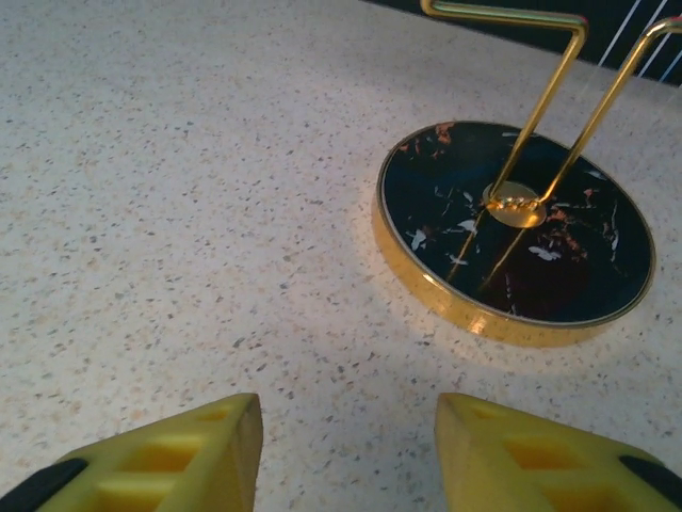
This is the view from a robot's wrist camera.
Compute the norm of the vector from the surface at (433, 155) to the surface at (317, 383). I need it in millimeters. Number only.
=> 152
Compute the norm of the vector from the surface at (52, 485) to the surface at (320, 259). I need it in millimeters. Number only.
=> 169
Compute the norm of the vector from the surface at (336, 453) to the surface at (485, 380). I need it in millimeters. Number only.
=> 75
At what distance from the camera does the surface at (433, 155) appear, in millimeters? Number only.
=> 252
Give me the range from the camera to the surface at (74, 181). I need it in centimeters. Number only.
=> 23.7
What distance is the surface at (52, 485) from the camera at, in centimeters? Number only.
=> 5.8
